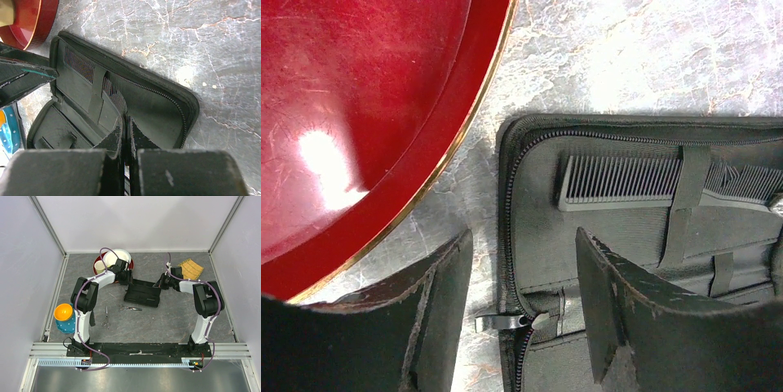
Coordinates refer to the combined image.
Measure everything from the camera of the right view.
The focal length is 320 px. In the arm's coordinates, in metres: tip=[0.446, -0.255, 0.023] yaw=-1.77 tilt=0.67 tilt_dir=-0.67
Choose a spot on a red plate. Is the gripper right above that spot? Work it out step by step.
Red plate: at (358, 123)
Going straight down, the gripper lands at: (519, 234)
Offset right in the image ≈ -0.062 m
Offset up in the image ≈ 0.054 m
Image right, in the arm's axes = (cos(yaw), sin(yaw)) = (cos(-1.77), sin(-1.77)) = (-0.198, -0.980)
Image up, in the arm's axes = (-sin(yaw), cos(yaw)) = (0.980, -0.198)
Move = offset right × image right + offset up × image up = -0.062 × (-0.198, -0.980) + 0.054 × (0.980, -0.198) = (0.065, 0.050) m
Goal = tip + move = (0.446, -0.255) + (0.065, 0.050) = (0.511, -0.205) m
Length of the move = √(0.065² + 0.050²) = 0.082 m
Lined up (within 0.02 m)? 0.082 ≥ 0.02, so no
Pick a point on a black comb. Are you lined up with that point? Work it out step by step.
Black comb: at (619, 178)
Going straight down, the gripper lands at: (519, 234)
Offset right in the image ≈ 0.053 m
Offset up in the image ≈ 0.023 m
Image right, in the arm's axes = (cos(yaw), sin(yaw)) = (cos(-1.77), sin(-1.77)) = (-0.198, -0.980)
Image up, in the arm's axes = (-sin(yaw), cos(yaw)) = (0.980, -0.198)
Move = offset right × image right + offset up × image up = 0.053 × (-0.198, -0.980) + 0.023 × (0.980, -0.198) = (0.012, -0.056) m
Goal = tip + move = (0.446, -0.255) + (0.012, -0.056) = (0.458, -0.311) m
Length of the move = √(0.012² + (-0.056)²) = 0.057 m
Lined up (within 0.02 m)? 0.057 ≥ 0.02, so no
